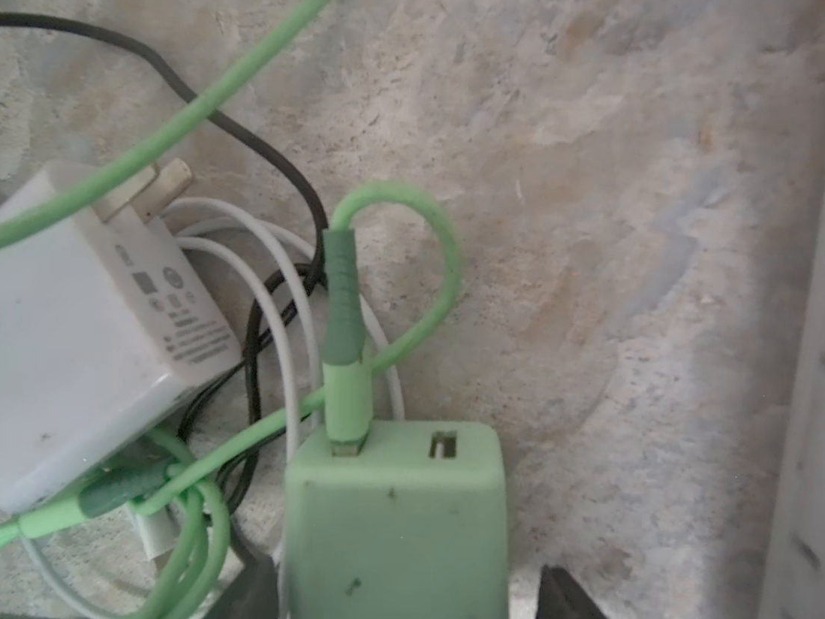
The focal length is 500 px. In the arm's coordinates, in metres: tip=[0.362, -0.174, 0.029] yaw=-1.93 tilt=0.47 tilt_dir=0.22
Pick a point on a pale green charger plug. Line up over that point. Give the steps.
Pale green charger plug: at (398, 563)
Where the gripper would land: (402, 589)
Gap right in the image ≈ 0.002 m
Gap up in the image ≈ 0.010 m
Image right, in the arm's axes = (cos(yaw), sin(yaw)) = (cos(-1.93), sin(-1.93)) = (-0.352, -0.936)
Image up, in the arm's axes = (-sin(yaw), cos(yaw)) = (0.936, -0.352)
Move = gap right × image right + gap up × image up = 0.002 × (-0.352, -0.936) + 0.010 × (0.936, -0.352) = (0.009, -0.005) m
Target = tip + move = (0.362, -0.174) + (0.009, -0.005) = (0.371, -0.179) m
Length of the move = √(0.009² + (-0.005)²) = 0.010 m
Lined up before the move (within 0.02 m)? 0.010 < 0.02, so yes
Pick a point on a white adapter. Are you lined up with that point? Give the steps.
White adapter: at (52, 341)
Where the gripper would land: (402, 589)
Gap right in the image ≈ -0.067 m
Gap up in the image ≈ 0.043 m
Image right, in the arm's axes = (cos(yaw), sin(yaw)) = (cos(-1.93), sin(-1.93)) = (-0.352, -0.936)
Image up, in the arm's axes = (-sin(yaw), cos(yaw)) = (0.936, -0.352)
Move = gap right × image right + gap up × image up = -0.067 × (-0.352, -0.936) + 0.043 × (0.936, -0.352) = (0.064, 0.048) m
Target = tip + move = (0.362, -0.174) + (0.064, 0.048) = (0.426, -0.126) m
Length of the move = √(0.064² + 0.048²) = 0.080 m
Lined up (within 0.02 m)? 0.080 ≥ 0.02, so no
